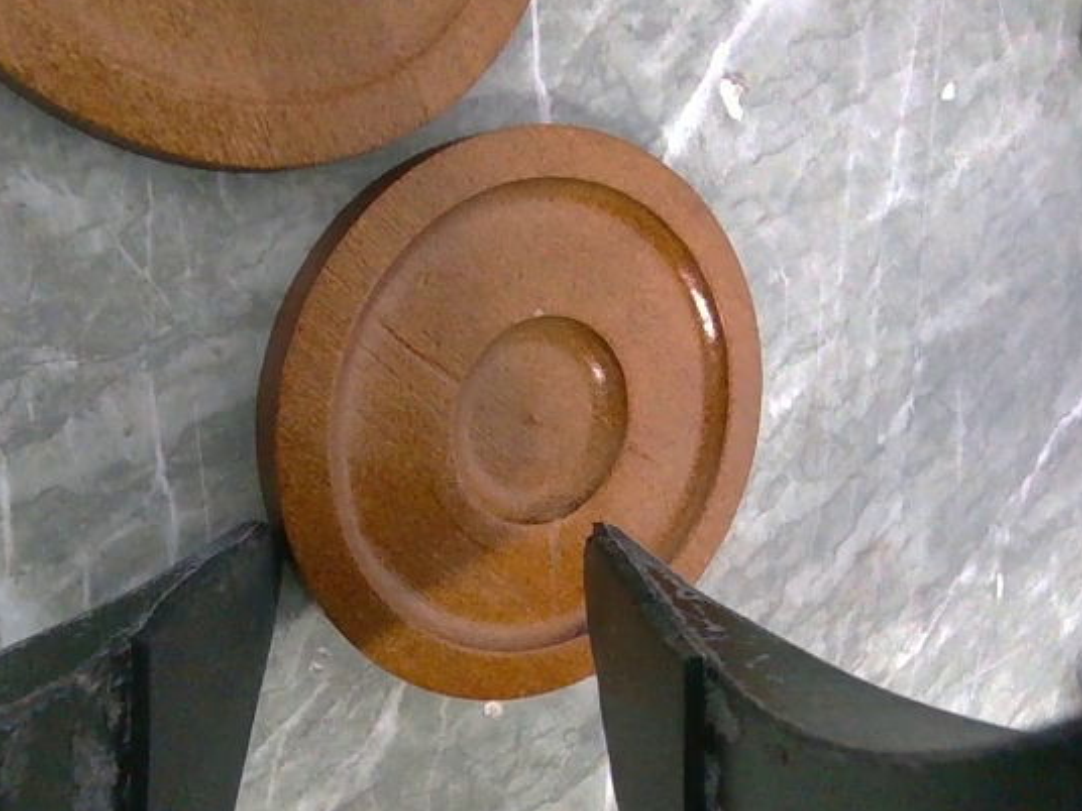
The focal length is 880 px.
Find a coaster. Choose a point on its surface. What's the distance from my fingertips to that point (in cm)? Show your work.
Where the fingertips would meet: pixel (424, 535), depth ≈ 14.9 cm
Coaster: pixel (513, 368), depth ≈ 16.5 cm
Forward = object depth - fingertip depth = 16.5 - 14.9 = 1.6 cm
Right of the fingertips ≈ 1.6 cm
Down from the fingertips ≈ -3.0 cm
Total distance = √(forward² + right² + down²) = √(1.6² + 1.6² + (-3.0)²) = 3.8 cm
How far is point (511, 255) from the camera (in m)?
0.16
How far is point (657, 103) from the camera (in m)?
0.18
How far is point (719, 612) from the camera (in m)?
0.10
